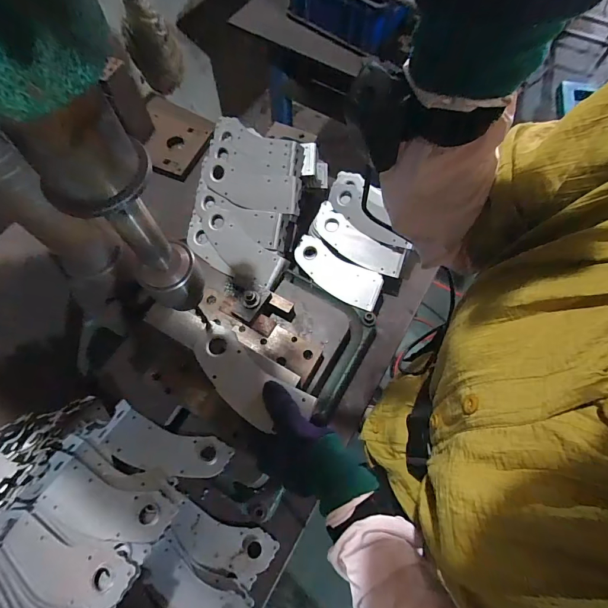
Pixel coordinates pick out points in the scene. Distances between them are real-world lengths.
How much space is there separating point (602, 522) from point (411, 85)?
24.3cm

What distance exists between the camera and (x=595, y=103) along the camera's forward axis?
0.768 ft

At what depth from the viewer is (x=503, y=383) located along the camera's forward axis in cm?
23.0

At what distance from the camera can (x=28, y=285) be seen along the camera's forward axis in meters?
0.65

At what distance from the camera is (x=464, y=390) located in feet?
0.84

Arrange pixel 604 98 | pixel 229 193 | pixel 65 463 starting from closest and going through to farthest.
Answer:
1. pixel 604 98
2. pixel 65 463
3. pixel 229 193

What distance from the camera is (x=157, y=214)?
2.550ft

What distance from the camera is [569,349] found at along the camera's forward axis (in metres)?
0.21

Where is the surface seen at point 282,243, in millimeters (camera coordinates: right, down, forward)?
(-36, -103, 616)

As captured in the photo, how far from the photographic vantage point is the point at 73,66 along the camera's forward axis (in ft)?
0.44

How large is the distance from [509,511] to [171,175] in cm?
81.7

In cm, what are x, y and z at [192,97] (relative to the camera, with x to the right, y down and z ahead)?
(-47.0, -87.4, 153.0)

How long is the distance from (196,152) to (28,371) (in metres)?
0.55

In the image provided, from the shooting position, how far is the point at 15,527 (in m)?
0.43

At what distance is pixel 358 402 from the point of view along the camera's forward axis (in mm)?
614

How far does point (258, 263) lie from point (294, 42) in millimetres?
731

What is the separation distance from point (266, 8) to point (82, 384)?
1070 millimetres

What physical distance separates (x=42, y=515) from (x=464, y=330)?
530 mm

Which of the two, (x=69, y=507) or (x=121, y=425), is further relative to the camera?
(x=121, y=425)

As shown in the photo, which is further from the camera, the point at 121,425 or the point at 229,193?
the point at 229,193

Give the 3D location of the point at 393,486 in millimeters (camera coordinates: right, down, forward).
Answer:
(98, 200, 396)

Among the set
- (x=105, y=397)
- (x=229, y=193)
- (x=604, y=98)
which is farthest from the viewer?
(x=229, y=193)

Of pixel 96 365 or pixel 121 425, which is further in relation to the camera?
pixel 96 365
